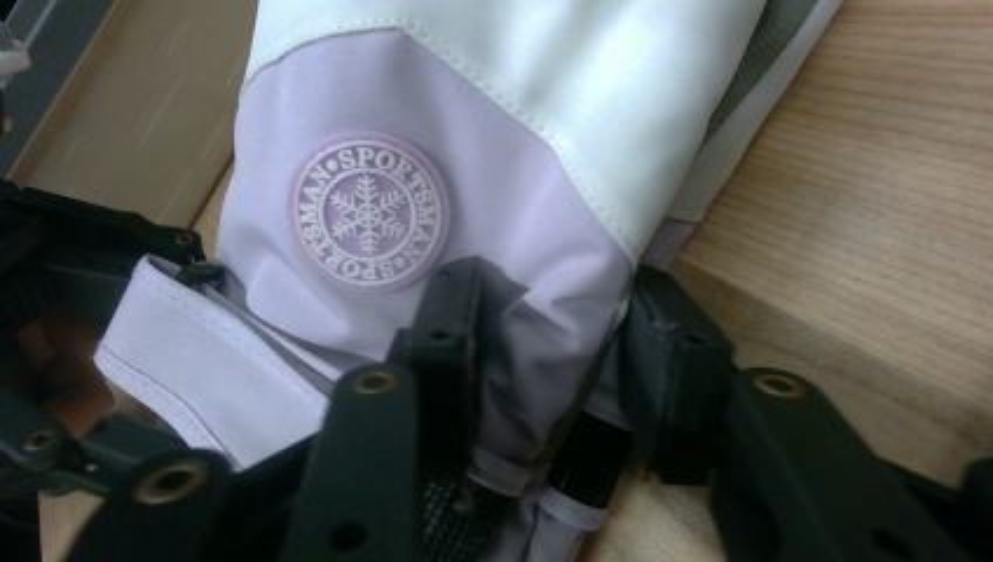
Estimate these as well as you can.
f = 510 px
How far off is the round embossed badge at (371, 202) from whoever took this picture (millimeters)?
~94 mm
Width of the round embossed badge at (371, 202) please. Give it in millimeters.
~29 mm
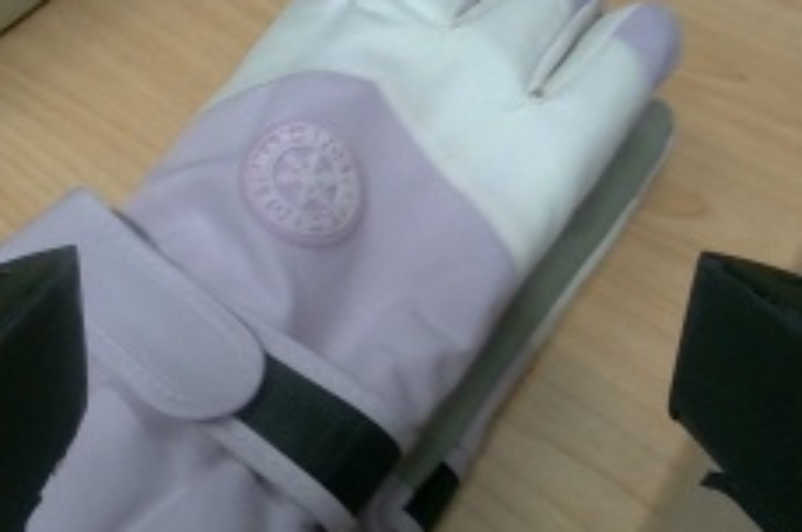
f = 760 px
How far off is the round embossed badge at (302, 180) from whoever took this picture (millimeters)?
~171 mm
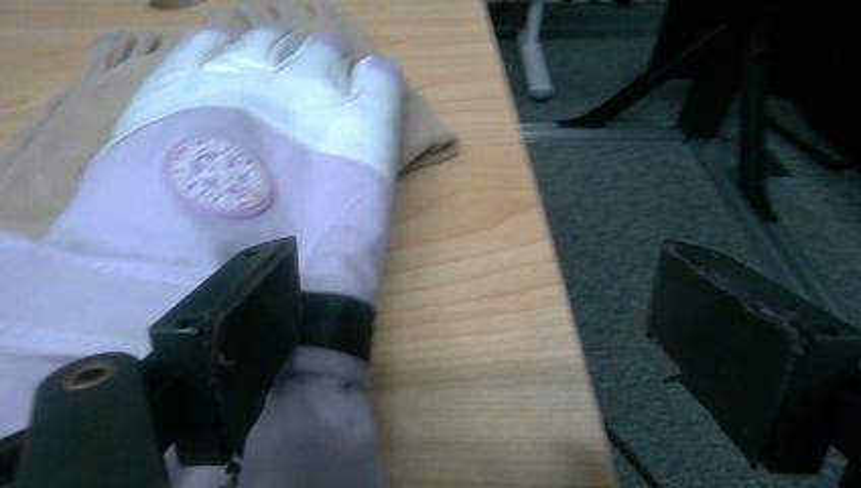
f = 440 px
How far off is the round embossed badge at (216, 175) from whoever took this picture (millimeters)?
~133 mm
